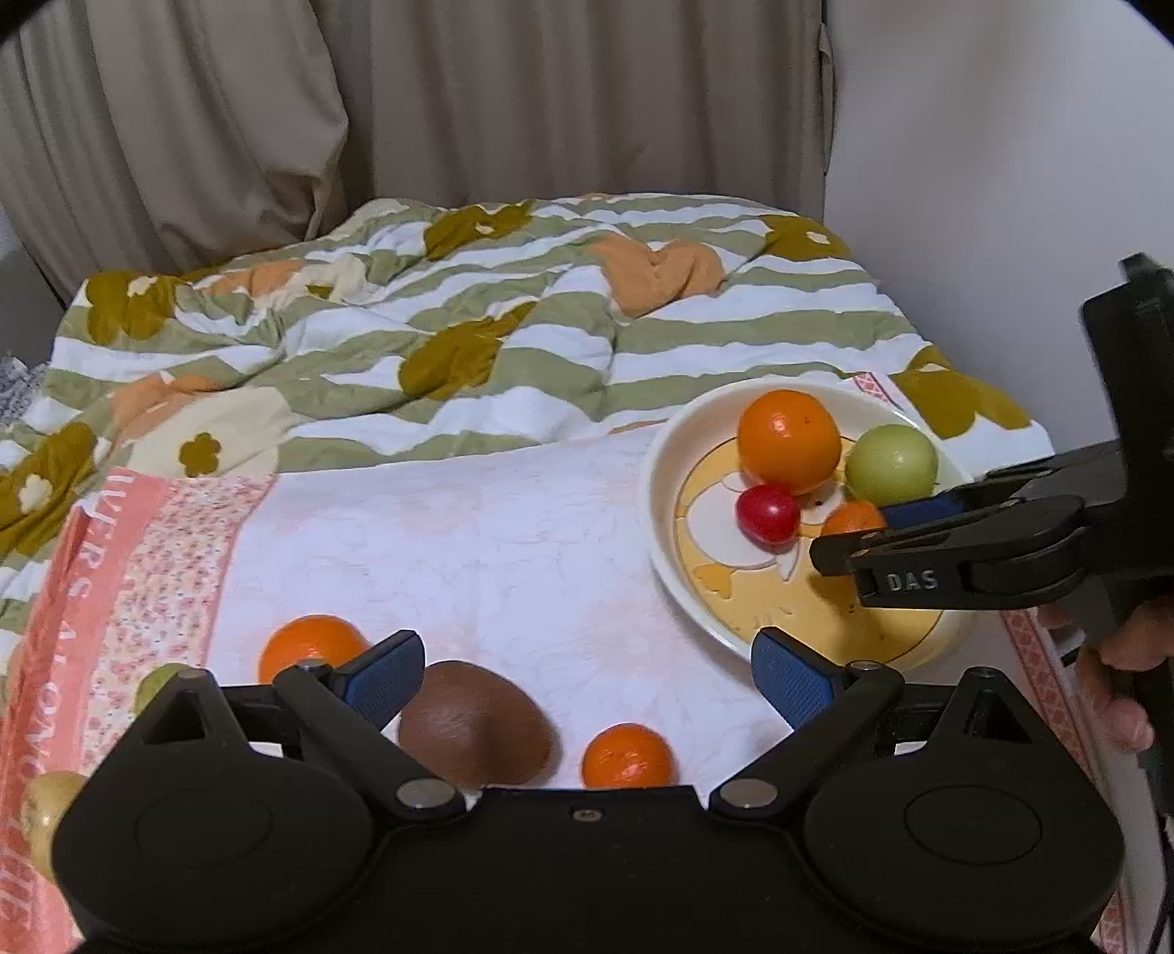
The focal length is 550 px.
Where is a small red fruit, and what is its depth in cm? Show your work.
Pixel: (768, 511)
Endpoints: (744, 491), (791, 537)
Apparent size = √((791 − 744)² + (537 − 491)²) = 66 px
Real size ≈ 3.4 cm
Depth = focal length × real size ÷ apparent size = 550 × 3.4 ÷ 66 = 28.3 cm
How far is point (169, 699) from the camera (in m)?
0.074
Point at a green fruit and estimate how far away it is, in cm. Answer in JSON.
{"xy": [890, 465], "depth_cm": 25.4}
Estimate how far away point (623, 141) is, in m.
1.090
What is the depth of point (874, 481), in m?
0.259
